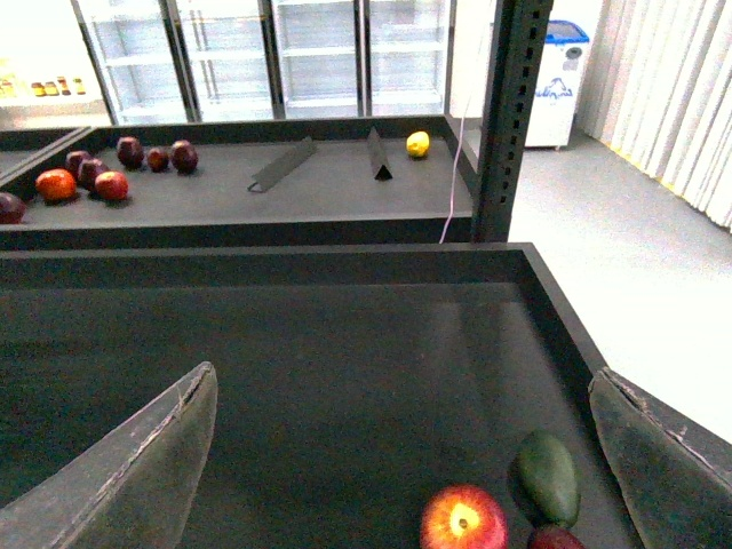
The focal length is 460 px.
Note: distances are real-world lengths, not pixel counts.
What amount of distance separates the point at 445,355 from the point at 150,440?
62.8 centimetres

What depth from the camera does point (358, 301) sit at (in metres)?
0.79

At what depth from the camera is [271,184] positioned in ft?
3.98

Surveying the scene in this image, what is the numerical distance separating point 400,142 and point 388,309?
885mm

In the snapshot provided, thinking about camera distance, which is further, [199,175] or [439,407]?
[199,175]

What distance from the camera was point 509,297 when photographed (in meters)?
0.79

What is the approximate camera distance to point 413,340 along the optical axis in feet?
2.31

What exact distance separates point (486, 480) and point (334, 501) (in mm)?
168

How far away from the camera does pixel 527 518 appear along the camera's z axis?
1.513 feet

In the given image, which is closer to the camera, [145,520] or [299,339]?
[145,520]

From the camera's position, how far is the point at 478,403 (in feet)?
1.96

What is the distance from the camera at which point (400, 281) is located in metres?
0.82

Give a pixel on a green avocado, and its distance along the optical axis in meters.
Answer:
(548,478), 0.455 meters

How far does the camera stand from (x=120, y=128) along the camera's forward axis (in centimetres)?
148.2

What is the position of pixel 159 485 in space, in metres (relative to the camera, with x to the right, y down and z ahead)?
(-0.035, 0.035, 0.076)

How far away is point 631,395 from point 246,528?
476 mm

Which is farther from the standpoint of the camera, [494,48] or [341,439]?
[494,48]

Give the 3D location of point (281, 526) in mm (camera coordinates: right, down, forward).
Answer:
(-87, 254, 465)

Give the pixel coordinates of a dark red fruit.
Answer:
[557,538]
